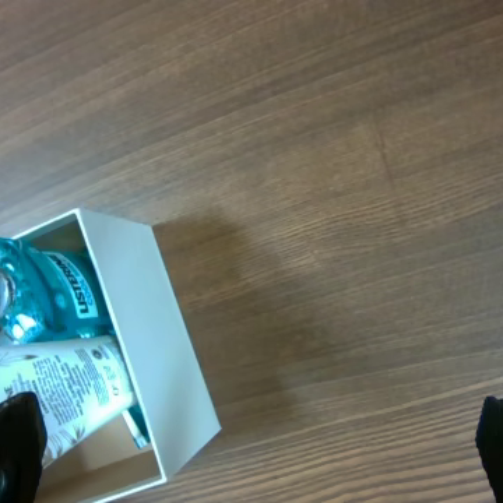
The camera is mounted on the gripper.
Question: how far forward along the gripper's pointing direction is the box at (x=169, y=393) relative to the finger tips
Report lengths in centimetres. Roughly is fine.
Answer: 17

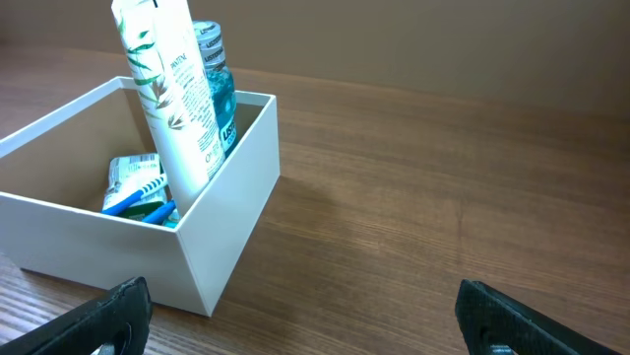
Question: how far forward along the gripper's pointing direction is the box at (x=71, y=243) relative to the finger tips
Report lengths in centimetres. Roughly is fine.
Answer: 11

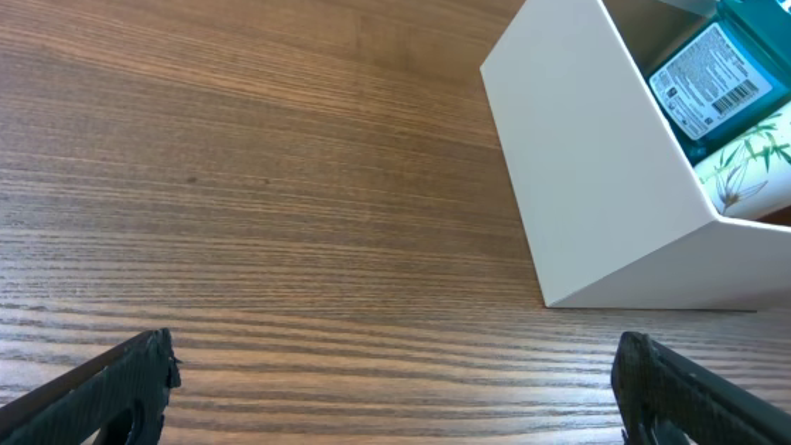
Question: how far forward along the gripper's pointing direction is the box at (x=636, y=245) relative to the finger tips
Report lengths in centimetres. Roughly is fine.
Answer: 10

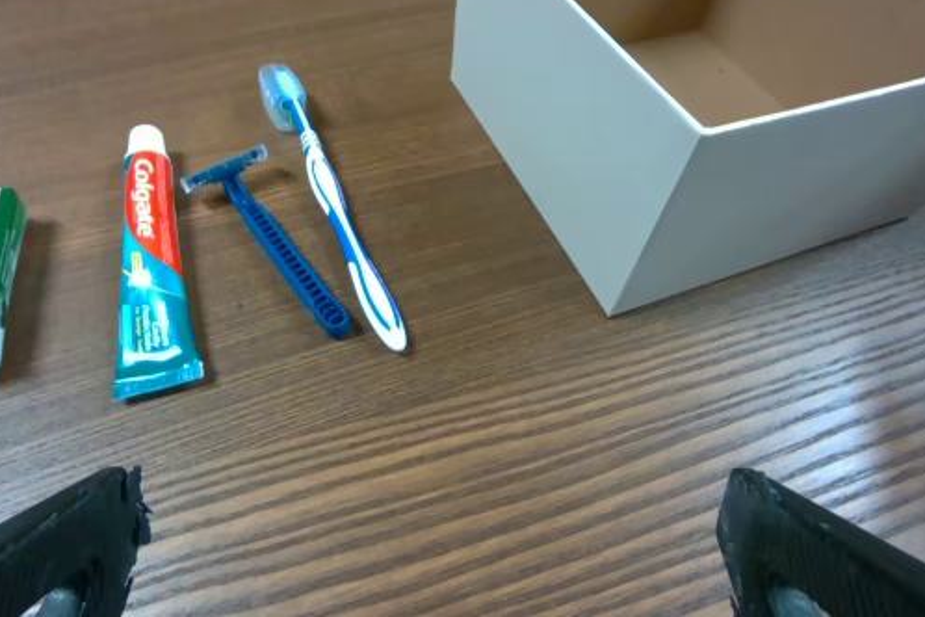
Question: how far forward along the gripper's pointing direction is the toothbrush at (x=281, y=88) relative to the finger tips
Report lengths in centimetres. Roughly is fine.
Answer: 26

